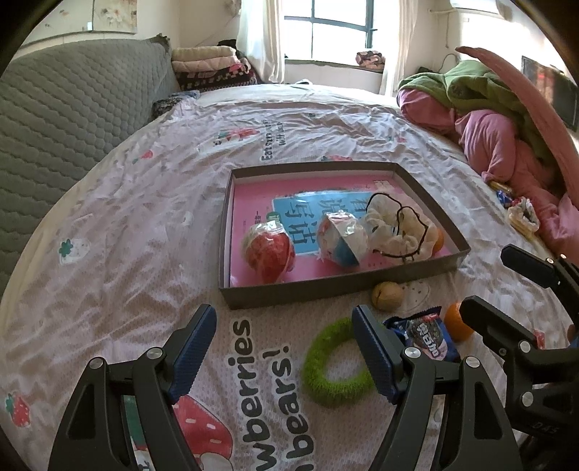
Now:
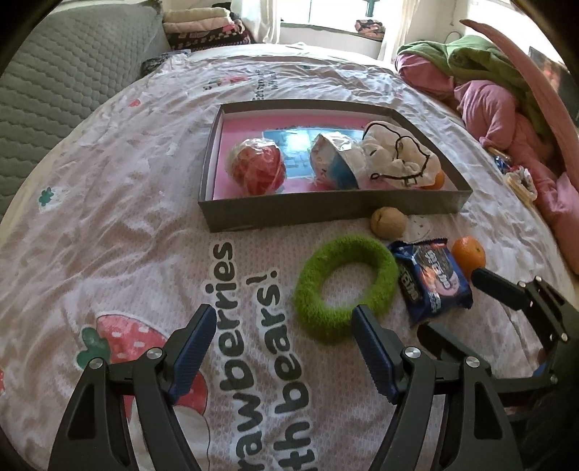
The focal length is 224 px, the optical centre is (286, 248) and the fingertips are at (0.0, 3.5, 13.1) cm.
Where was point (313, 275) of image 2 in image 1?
[317, 355]
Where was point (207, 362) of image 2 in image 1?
[232, 421]
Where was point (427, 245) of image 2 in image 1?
[420, 318]
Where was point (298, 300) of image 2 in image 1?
[306, 375]
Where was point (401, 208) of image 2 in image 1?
[401, 278]
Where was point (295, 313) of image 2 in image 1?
[303, 383]
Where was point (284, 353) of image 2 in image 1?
[294, 414]
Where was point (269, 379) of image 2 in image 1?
[282, 433]
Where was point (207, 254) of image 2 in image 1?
[228, 331]
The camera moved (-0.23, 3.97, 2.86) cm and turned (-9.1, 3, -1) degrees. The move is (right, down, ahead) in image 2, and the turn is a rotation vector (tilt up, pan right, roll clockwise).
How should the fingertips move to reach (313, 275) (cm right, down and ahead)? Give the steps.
Same point in image 1: (317, 355)
Lens distortion: too large to triangulate
Estimated depth ≈ 14.5 cm
Right of the camera = (x - centre x) * depth / focal length = (313 - 286) * 14.5 / 224 = 1.7 cm
Down from the camera = (y - centre y) * depth / focal length = (275 - 248) * 14.5 / 224 = 1.7 cm
Offset = (right, down, depth) - fingertips = (1.7, 1.7, 14.5) - (0.0, 3.5, 13.1) = (1.7, -1.8, 1.4) cm
Between the fingers? no
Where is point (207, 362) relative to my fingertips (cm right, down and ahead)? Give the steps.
Same point in image 1: (232, 421)
Lens distortion: too large to triangulate
Estimated depth ≈ 11.9 cm
Right of the camera ≈ -4.8 cm
Down from the camera ≈ 7.0 cm
Offset = (right, down, depth) - fingertips = (-4.8, 7.0, 11.9) - (0.0, 3.5, 13.1) = (-4.8, 3.5, -1.2) cm
Between the fingers? no
